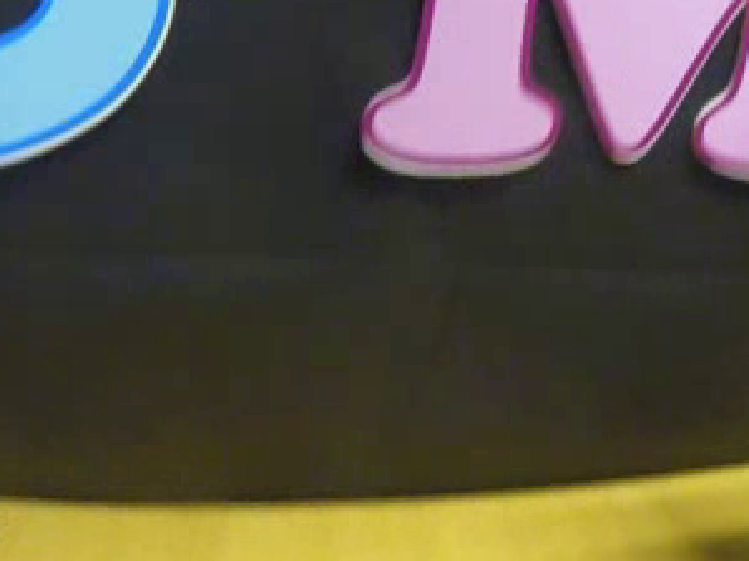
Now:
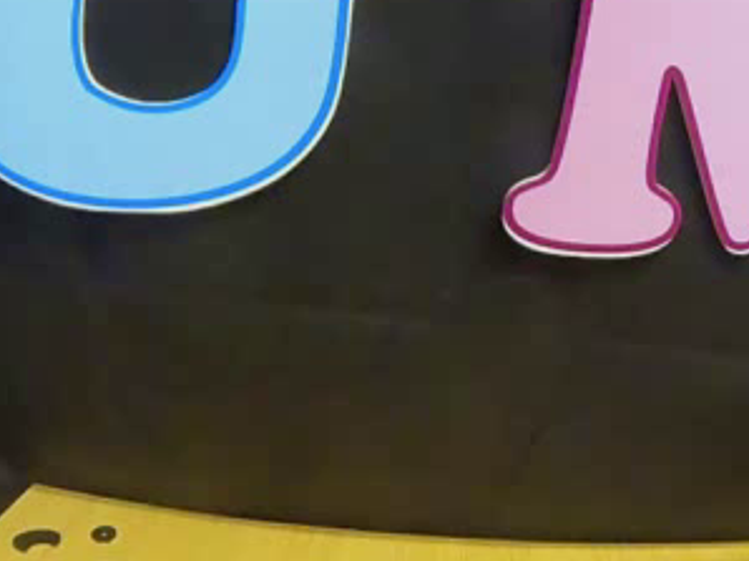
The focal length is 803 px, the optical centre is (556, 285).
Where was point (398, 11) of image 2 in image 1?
out of view
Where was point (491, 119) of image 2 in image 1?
[347, 35]
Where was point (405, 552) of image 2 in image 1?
[302, 522]
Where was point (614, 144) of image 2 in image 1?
[481, 45]
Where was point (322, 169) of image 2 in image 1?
[165, 104]
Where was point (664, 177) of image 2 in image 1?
[539, 78]
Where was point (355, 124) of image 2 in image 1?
[197, 49]
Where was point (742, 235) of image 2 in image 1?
[629, 138]
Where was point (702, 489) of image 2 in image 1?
[611, 423]
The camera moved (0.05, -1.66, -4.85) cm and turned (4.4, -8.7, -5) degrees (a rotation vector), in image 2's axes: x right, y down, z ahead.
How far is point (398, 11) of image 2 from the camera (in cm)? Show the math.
Same point in image 1: out of view, so can't triangulate
Estimated depth ≈ 44.3 cm
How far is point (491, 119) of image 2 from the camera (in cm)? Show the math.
Same point in image 1: (347, 35)
Lens distortion: too large to triangulate
Estimated depth ≈ 47.6 cm
